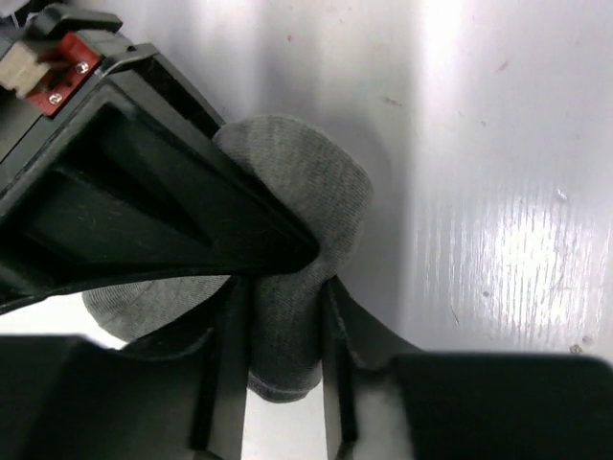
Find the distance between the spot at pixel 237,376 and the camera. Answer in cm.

9.6 centimeters.

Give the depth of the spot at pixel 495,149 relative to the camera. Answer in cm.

13.4 centimeters.

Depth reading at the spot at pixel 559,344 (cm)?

13.5 centimeters.

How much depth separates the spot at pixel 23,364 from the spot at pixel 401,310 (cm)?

11.9 centimeters.

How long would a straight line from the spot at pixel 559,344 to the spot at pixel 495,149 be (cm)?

7.5 centimeters.

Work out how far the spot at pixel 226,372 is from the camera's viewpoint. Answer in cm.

8.3 centimeters.

